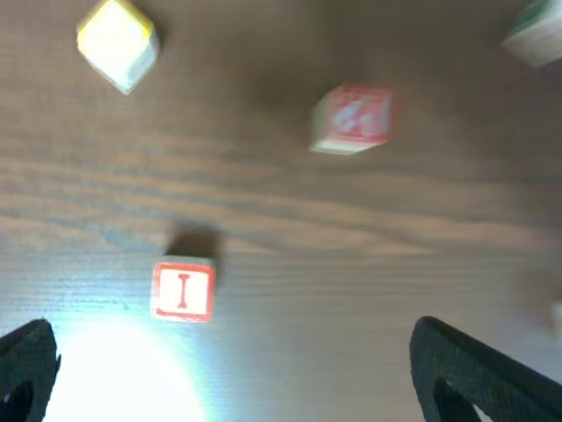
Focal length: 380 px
1. Would you need to slide right to line up with the block @ column 185, row 273?
no
2. How far ahead of the fingertips is the block @ column 185, row 273, measured along the gripper's pointing direction in metres?
About 0.100 metres along the axis.
